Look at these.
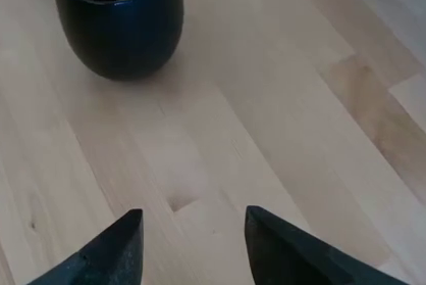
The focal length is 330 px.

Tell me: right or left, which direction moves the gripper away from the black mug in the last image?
right
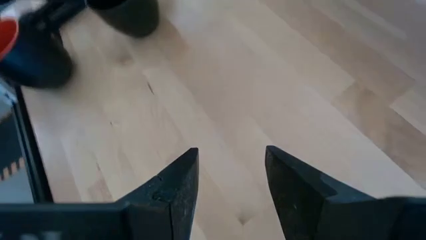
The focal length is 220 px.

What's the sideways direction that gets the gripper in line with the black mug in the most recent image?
left
